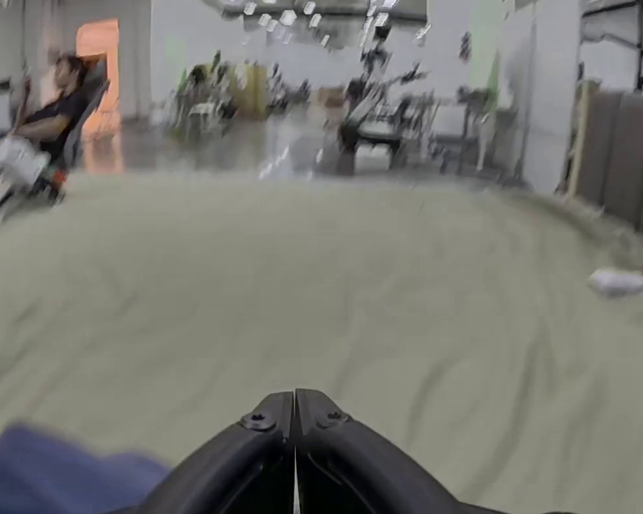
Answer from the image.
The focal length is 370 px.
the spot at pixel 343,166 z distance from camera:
3.50m.
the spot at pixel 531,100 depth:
2.77m.
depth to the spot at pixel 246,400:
0.29m.
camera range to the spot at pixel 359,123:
3.86m.
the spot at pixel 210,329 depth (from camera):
0.37m.
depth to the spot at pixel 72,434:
0.23m.
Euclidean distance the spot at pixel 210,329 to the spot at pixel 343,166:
3.29m.
